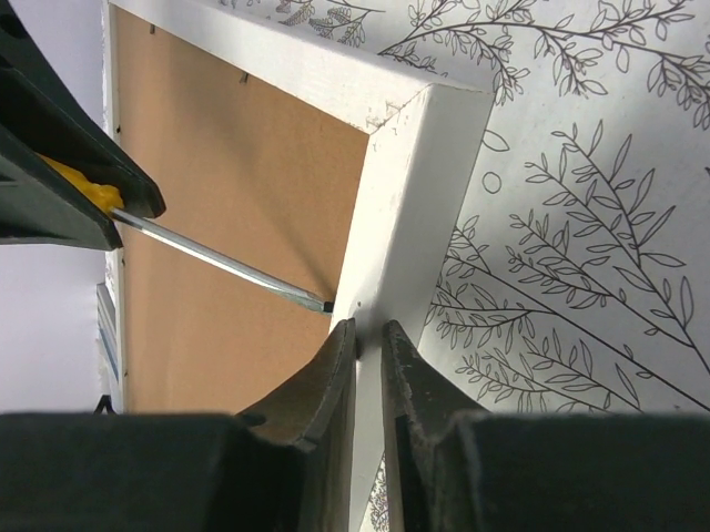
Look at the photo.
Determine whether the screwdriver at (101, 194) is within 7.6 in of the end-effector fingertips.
yes
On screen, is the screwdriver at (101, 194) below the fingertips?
no
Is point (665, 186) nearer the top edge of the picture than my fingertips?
yes
